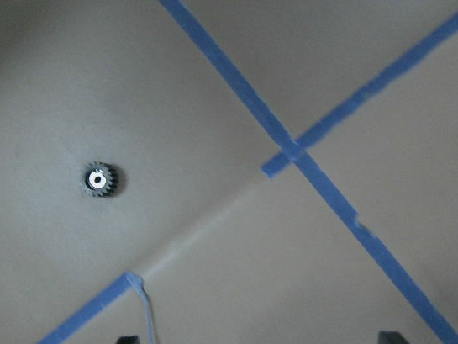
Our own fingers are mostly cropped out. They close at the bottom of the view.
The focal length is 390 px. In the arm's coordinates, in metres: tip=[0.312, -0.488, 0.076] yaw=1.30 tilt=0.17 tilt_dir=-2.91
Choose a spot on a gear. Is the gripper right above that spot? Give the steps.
Gear: pixel (100, 178)
Where the gripper would land: (258, 300)
Offset right in the picture ≈ -0.097 m
Offset up in the picture ≈ 0.078 m
Picture right, in the arm's axes = (cos(yaw), sin(yaw)) = (cos(1.30), sin(1.30)) = (0.267, 0.964)
Picture up, in the arm's axes = (-sin(yaw), cos(yaw)) = (-0.964, 0.267)
Move = offset right * picture right + offset up * picture up = -0.097 * (0.267, 0.964) + 0.078 * (-0.964, 0.267) = (-0.101, -0.073) m
Goal = tip + move = (0.312, -0.488) + (-0.101, -0.073) = (0.211, -0.561) m
Length of the move = sqrt((-0.101)^2 + (-0.073)^2) = 0.125 m
Lined up (within 0.02 m)? 0.125 >= 0.02, so no
